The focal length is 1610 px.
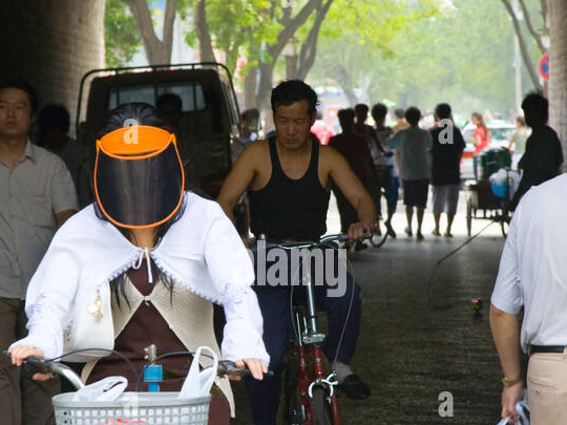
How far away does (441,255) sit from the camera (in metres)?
21.8

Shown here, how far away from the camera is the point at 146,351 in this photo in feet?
14.0

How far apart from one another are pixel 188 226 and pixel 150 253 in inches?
5.4

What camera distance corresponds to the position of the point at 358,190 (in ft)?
25.0

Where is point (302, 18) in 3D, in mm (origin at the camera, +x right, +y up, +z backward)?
(478, 4761, -40082)

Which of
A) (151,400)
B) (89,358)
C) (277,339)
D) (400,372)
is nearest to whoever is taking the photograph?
(151,400)

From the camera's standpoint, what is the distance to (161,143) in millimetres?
4402

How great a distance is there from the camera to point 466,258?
69.6 feet

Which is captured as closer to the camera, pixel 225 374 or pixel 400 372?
pixel 225 374

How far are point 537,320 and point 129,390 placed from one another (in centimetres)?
124

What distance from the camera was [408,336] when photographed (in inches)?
527

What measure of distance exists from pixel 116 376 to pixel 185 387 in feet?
1.59

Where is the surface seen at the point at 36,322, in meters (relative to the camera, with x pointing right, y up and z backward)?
(-0.64, -0.28, -4.17)

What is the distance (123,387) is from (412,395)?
22.7 feet

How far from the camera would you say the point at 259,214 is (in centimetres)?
755

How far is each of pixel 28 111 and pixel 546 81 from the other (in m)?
23.2

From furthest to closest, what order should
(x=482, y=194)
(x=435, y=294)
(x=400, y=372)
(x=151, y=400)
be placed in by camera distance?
(x=482, y=194)
(x=435, y=294)
(x=400, y=372)
(x=151, y=400)

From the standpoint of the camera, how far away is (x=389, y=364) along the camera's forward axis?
11.8 meters

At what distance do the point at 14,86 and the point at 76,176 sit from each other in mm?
2518

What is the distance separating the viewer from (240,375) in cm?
406

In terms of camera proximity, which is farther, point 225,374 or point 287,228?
point 287,228

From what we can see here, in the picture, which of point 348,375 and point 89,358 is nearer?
point 89,358

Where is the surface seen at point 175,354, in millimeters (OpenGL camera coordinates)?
(-292, -384, -4364)
